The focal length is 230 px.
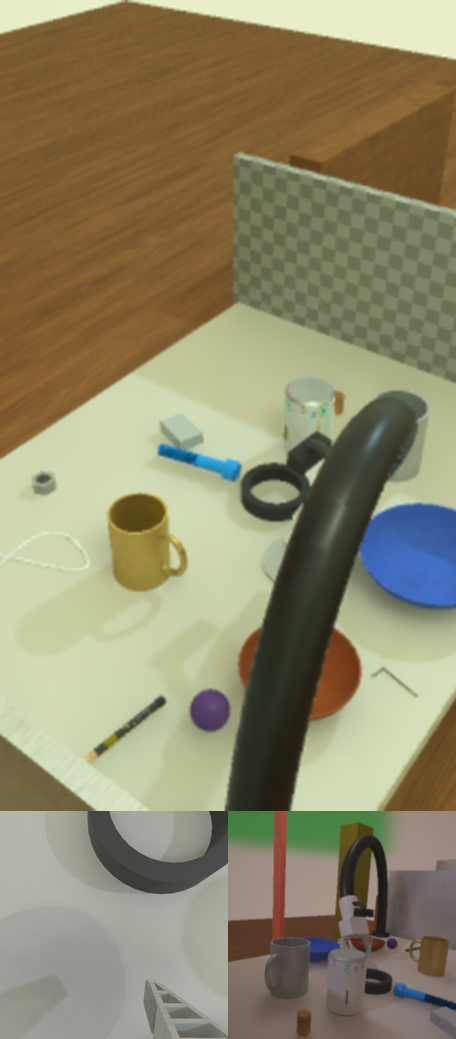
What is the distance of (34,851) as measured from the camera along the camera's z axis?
0.156 meters

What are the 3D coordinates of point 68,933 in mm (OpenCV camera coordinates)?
(-29, 6, 147)

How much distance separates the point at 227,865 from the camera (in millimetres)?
170

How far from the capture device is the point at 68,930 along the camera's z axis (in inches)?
5.80

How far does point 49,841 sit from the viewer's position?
0.158m

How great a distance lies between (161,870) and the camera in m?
0.138

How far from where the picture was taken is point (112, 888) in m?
0.158

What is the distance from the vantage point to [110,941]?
0.489 feet

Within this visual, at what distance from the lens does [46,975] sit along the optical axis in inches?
5.58

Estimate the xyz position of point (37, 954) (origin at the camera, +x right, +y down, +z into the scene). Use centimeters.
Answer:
(-4.8, 1.9, 14.3)

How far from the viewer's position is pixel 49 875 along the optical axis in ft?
0.509

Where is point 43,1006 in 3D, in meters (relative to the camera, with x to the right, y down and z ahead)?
(-0.044, 0.050, 0.139)
